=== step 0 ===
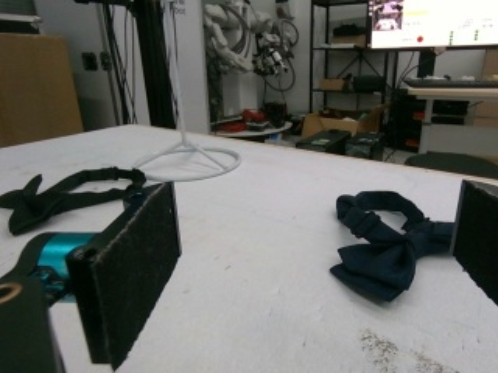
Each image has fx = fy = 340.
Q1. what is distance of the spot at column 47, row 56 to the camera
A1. Estimated at 179.7 centimeters.

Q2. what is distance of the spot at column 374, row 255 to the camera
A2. The spot at column 374, row 255 sits about 21.3 centimeters away.

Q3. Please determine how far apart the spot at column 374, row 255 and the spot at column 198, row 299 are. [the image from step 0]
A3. I'd say 11.4 centimeters.

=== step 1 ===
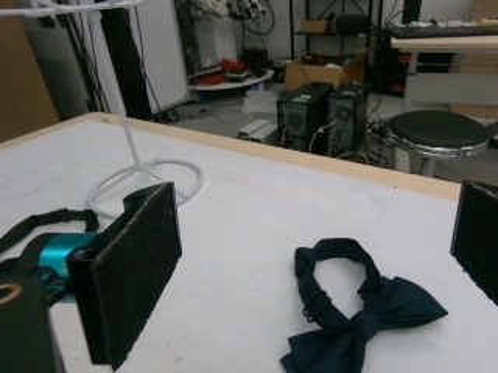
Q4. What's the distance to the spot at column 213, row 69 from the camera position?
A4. Looks like 291.4 centimeters.

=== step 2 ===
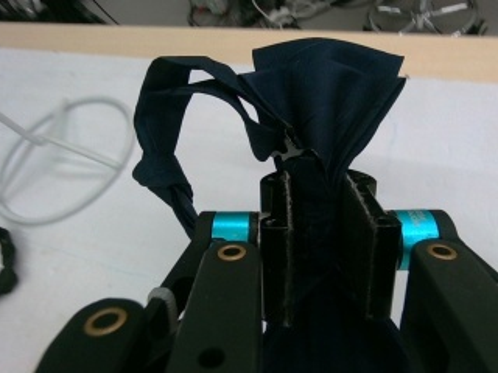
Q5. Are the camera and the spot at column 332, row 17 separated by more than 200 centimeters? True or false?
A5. false

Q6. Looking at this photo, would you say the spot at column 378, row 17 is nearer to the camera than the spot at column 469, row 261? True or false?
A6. false

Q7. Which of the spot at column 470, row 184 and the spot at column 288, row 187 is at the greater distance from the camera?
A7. The spot at column 470, row 184 lies farther out.

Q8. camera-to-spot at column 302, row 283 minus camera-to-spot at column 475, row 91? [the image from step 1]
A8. That's about -130.9 centimeters.

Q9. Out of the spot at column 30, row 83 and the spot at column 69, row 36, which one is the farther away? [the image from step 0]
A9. The farther one is the spot at column 69, row 36.

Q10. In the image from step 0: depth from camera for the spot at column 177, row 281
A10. Maybe 22.2 centimeters.

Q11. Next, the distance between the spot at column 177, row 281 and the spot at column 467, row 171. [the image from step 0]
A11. It comes to 109.8 centimeters.

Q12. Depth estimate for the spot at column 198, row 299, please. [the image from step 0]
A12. Depth: 20.5 centimeters.

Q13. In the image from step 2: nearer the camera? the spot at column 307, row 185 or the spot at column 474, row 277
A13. It looks like the spot at column 474, row 277 is nearer.

